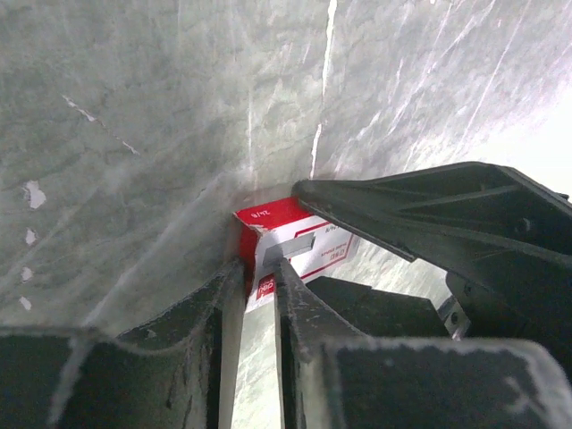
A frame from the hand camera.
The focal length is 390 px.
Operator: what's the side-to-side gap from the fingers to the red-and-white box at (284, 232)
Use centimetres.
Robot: 1 centimetre to the right.
